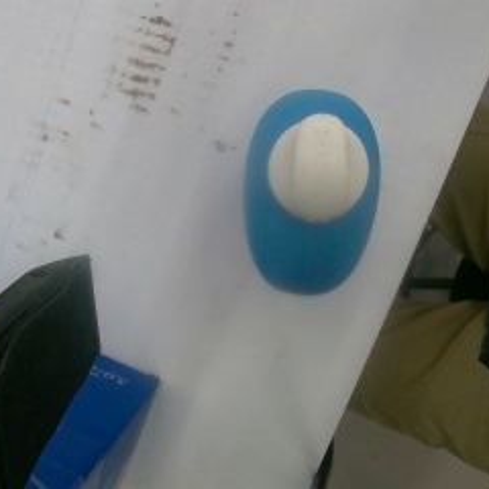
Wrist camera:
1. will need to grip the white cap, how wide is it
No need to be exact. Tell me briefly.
roughly 0.03 m
